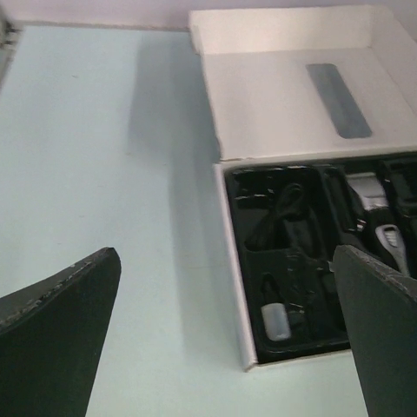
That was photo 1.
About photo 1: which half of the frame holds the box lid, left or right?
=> right
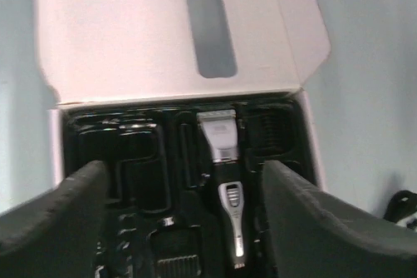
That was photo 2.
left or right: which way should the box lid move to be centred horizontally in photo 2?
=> right
